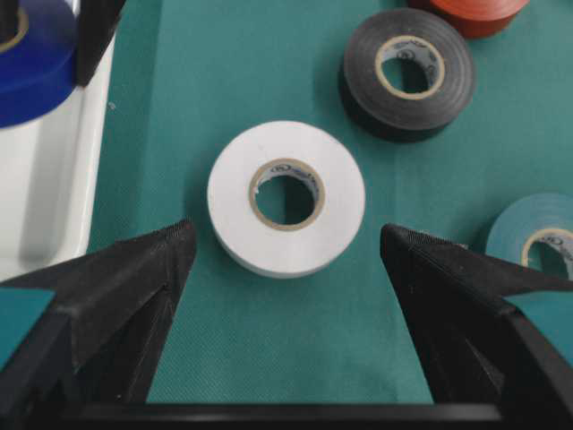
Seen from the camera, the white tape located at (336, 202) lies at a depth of 27 centimetres.
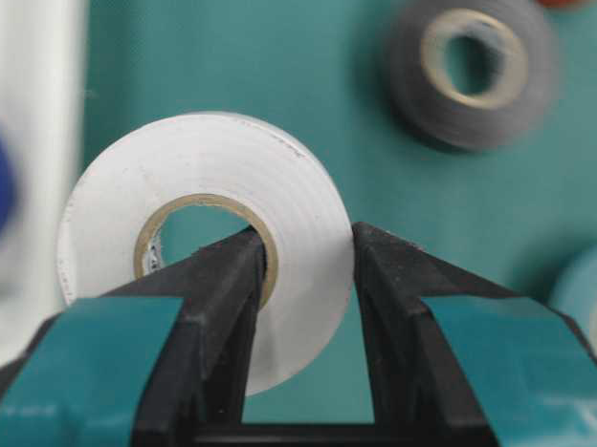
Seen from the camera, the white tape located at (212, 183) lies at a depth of 13 centimetres.
